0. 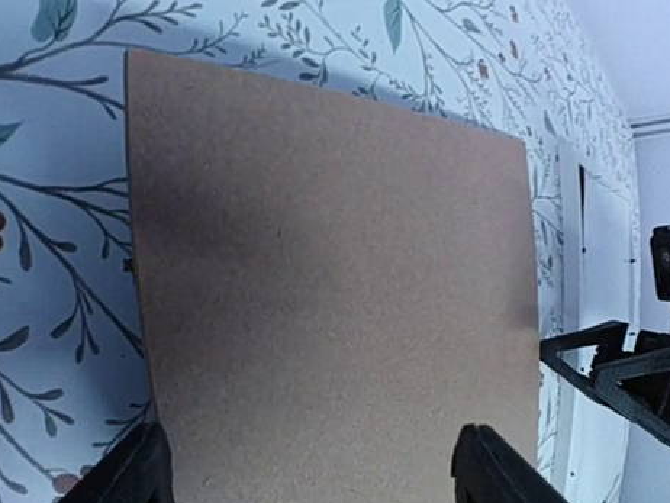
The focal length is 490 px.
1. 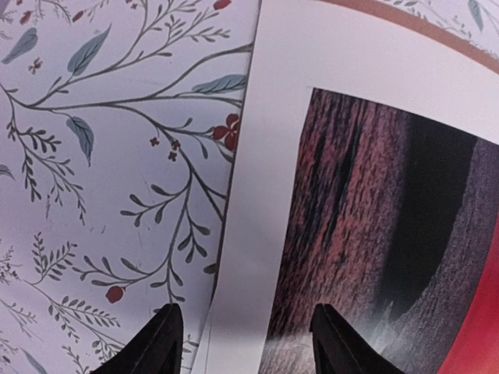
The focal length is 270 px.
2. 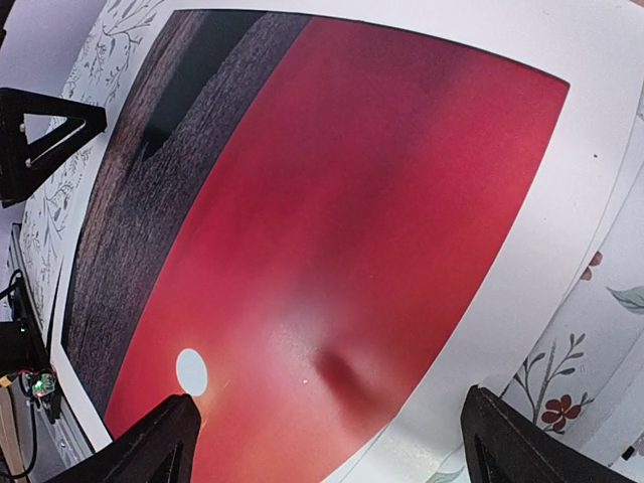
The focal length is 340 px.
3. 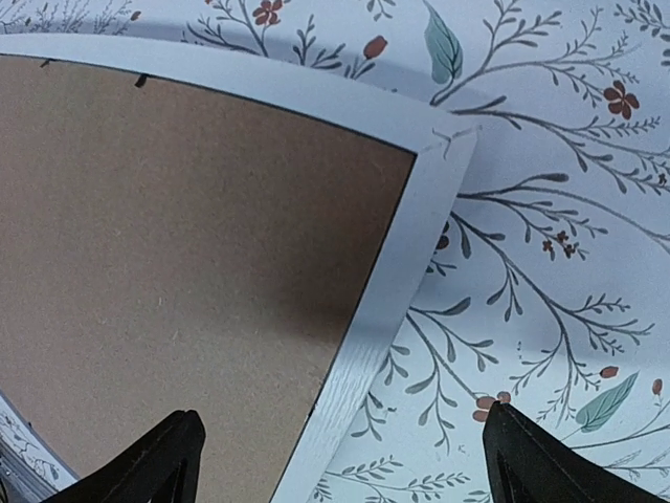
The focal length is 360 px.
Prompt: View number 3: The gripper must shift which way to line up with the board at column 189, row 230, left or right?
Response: Left, no doubt.

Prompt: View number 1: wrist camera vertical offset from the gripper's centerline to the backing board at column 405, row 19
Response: 0.123 meters up in the wrist view.

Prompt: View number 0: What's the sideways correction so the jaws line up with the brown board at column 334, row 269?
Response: 0.007 meters right, approximately.

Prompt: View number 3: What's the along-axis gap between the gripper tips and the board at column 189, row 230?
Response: That'd be 0.060 meters.

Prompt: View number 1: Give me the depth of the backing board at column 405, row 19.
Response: Looks like 0.113 meters.

